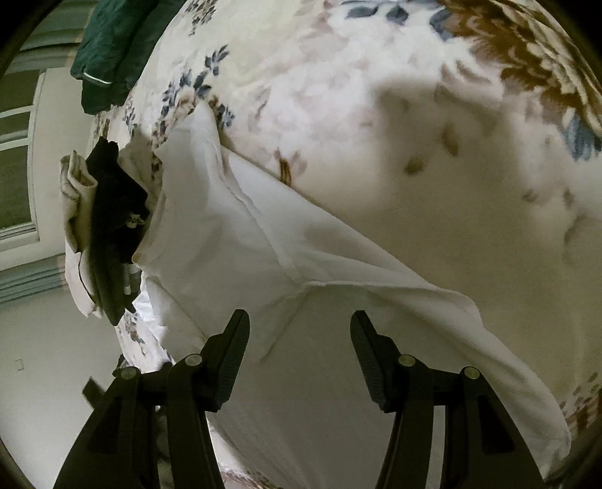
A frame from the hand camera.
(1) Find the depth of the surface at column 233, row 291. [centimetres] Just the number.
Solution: 26.0
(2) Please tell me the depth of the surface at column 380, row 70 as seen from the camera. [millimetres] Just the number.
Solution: 145
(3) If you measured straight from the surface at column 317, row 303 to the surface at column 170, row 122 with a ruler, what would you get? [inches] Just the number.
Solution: 16.0
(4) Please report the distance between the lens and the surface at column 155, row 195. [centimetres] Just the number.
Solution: 36.8
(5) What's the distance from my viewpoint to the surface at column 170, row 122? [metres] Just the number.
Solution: 0.323
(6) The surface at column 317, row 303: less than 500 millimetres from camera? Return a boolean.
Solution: true
